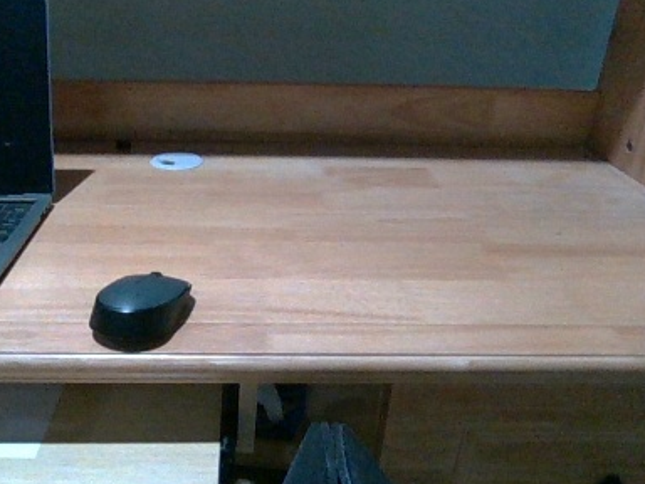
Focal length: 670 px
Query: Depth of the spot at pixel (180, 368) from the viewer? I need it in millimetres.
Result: 447 millimetres.
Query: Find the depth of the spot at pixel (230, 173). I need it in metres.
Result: 0.782 metres.
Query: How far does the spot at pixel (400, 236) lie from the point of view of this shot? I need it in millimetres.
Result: 650 millimetres.
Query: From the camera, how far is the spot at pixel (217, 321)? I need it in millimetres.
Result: 492 millimetres.
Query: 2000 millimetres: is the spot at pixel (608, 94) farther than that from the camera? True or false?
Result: False.
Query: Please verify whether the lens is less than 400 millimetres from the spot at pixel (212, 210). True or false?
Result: False.
